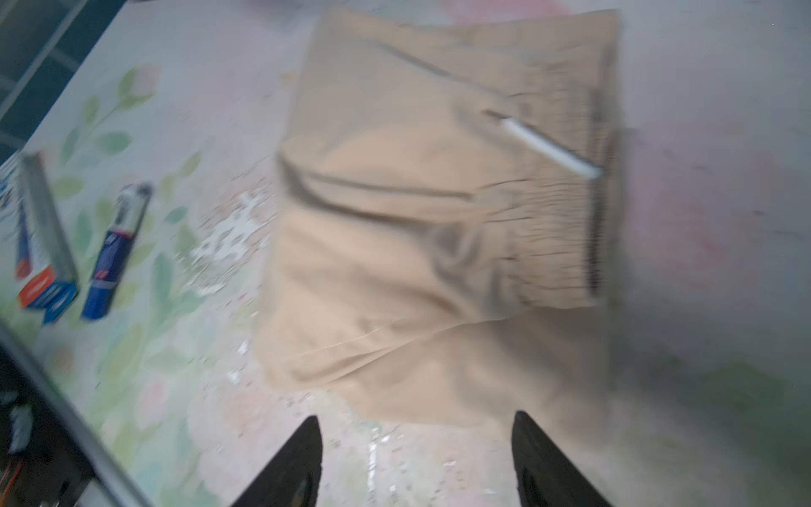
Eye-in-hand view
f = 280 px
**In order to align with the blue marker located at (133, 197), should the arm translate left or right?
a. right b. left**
b

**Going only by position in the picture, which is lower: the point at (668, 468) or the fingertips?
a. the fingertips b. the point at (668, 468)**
b

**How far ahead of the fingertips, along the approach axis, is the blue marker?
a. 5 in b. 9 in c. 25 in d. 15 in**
b

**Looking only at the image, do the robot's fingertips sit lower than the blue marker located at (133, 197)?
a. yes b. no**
a

